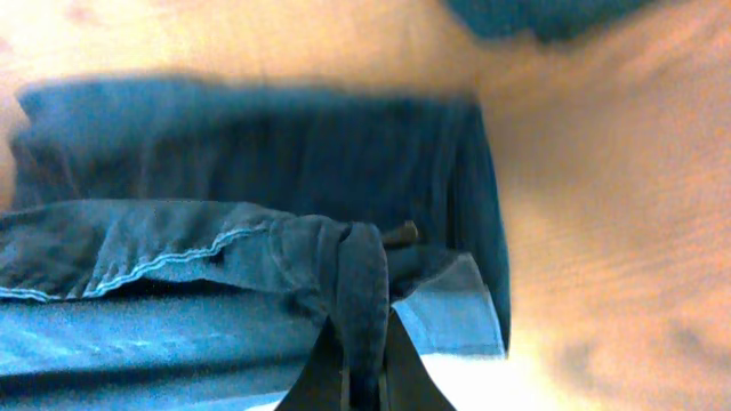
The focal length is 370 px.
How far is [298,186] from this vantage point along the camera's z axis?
323mm

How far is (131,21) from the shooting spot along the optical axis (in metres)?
0.40

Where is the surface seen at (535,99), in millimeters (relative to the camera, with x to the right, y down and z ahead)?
(138, -83, 294)

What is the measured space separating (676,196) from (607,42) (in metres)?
0.13

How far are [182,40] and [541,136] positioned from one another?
0.36m

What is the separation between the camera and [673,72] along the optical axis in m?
0.27

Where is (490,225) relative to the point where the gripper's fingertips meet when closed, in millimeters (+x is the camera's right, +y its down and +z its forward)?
(100, -18, 192)

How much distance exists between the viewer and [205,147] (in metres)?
0.35

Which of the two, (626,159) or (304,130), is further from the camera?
(304,130)

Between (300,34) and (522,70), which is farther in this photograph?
(300,34)

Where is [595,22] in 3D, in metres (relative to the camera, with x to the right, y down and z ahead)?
(0.185, -0.144, 0.290)

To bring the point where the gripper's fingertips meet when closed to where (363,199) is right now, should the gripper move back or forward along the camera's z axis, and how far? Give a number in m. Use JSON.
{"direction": "forward", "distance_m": 0.214}

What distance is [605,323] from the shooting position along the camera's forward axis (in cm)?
25.9

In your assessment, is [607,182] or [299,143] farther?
[299,143]

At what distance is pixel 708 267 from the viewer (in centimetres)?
25.1

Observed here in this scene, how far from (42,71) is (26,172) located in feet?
0.40

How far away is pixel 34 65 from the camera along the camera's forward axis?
1.395ft

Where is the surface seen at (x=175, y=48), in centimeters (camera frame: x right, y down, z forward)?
(-19.4, -16.2, 38.3)

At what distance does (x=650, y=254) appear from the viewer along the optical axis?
10.23 inches

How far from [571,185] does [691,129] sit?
0.09 metres

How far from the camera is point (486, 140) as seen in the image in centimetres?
29.7

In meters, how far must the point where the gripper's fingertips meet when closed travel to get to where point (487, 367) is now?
0.22

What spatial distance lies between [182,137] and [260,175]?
97 millimetres

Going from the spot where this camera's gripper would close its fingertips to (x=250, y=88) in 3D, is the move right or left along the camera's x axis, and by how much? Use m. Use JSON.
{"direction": "left", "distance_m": 0.107}

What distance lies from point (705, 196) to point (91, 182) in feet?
1.74
